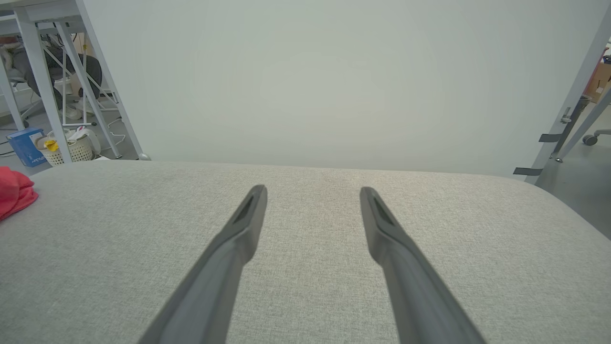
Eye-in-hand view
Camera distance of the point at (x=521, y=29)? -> 40.3 cm
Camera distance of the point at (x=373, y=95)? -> 51.7 cm
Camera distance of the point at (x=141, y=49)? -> 57.9 cm
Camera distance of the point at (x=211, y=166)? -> 45.1 cm
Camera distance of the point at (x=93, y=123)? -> 171.7 cm
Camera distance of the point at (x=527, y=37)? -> 40.8 cm
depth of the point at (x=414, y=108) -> 51.3 cm
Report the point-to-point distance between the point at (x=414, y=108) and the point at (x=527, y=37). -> 22.4 cm
